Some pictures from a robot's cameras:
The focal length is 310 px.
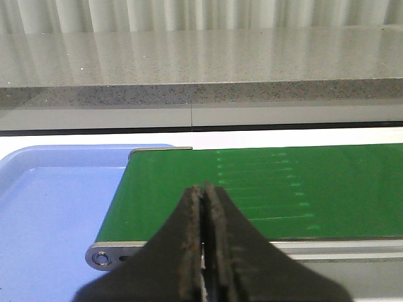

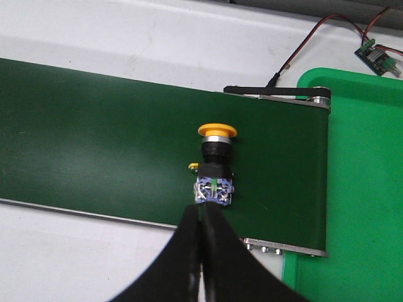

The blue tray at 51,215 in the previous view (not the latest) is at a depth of 38.4 cm.
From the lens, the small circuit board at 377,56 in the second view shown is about 41.2 cm away.
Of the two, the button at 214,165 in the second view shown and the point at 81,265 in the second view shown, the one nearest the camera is the button at 214,165 in the second view shown.
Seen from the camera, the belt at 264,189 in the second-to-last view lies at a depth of 30.7 cm.
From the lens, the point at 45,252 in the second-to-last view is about 33.2 cm away.
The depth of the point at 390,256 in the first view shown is 25.7 cm.
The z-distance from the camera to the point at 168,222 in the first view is 8.5 cm.
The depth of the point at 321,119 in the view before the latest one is 56.9 cm.
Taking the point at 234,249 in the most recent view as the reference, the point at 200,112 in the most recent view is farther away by 24.8 cm.
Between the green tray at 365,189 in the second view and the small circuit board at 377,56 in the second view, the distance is 18.0 cm.
